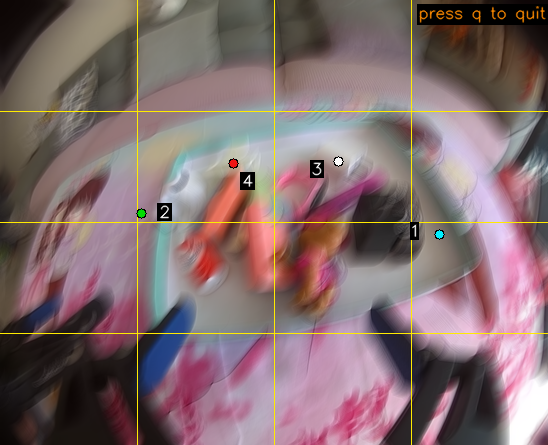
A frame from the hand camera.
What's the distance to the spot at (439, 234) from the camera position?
17.2 centimeters
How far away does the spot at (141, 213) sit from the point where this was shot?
24.7 centimeters
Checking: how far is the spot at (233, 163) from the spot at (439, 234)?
23.3 centimeters
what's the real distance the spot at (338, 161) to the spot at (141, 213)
25.9 centimeters
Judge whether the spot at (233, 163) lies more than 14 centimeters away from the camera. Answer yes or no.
yes
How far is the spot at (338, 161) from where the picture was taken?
19.8 centimeters
